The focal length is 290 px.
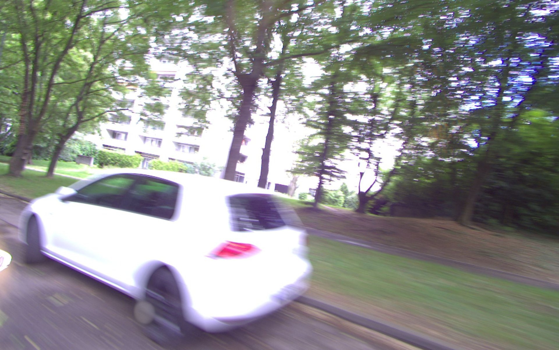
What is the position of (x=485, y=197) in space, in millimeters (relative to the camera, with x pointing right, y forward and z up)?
(10504, 14769, -718)

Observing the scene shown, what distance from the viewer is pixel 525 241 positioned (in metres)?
11.3

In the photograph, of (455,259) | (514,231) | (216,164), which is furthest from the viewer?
(216,164)

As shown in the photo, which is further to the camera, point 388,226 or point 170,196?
point 388,226

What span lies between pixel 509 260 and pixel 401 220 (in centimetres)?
517

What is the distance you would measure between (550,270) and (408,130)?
6239 mm

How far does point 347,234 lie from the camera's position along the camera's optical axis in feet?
36.9

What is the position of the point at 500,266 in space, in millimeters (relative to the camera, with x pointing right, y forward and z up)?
(6897, 9023, -2517)

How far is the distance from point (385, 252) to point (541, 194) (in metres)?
12.0

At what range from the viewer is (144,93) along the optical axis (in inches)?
539

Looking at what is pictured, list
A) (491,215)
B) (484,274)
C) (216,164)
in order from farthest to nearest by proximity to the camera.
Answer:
(216,164) → (491,215) → (484,274)

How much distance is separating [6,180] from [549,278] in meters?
18.6

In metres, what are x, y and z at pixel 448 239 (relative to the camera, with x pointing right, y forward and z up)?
(6.72, 11.50, -2.16)

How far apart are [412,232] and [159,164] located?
32568mm

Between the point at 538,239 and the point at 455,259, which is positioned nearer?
the point at 455,259

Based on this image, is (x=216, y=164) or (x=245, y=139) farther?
(x=216, y=164)

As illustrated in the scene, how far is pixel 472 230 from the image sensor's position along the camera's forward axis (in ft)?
41.3

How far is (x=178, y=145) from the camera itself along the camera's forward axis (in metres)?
47.5

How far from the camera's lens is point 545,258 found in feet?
32.0

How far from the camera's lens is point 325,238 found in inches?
369

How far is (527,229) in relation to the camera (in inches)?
507

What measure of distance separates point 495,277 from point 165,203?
817cm

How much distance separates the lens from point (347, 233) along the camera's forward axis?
37.9 feet
